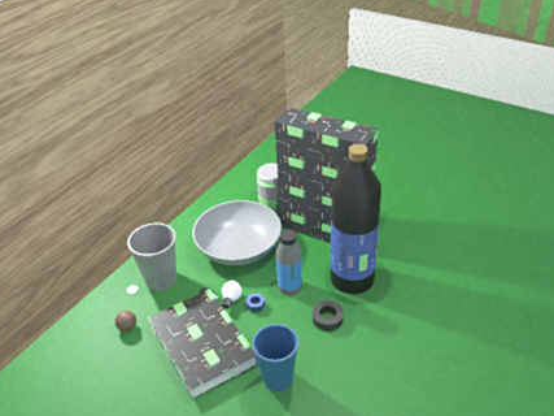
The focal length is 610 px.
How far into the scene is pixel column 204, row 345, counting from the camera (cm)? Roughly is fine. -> 108 cm
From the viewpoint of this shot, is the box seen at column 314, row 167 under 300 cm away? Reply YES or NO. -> YES
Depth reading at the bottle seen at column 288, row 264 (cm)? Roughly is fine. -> 114 cm
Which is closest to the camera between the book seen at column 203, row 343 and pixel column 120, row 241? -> The book seen at column 203, row 343
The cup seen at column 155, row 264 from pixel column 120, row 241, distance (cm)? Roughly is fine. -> 54 cm
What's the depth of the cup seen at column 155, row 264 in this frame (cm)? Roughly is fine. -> 116 cm
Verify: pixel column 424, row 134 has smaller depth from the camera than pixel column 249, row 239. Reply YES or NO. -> NO
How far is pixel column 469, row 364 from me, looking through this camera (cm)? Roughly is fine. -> 106 cm
